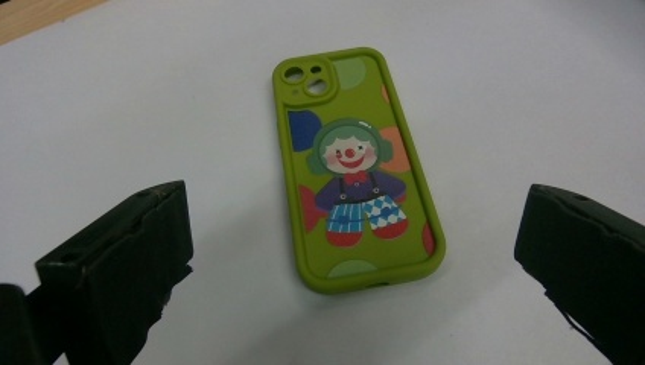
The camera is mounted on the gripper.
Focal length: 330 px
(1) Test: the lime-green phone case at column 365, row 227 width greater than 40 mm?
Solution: Yes
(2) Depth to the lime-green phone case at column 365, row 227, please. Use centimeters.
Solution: 17.0 cm
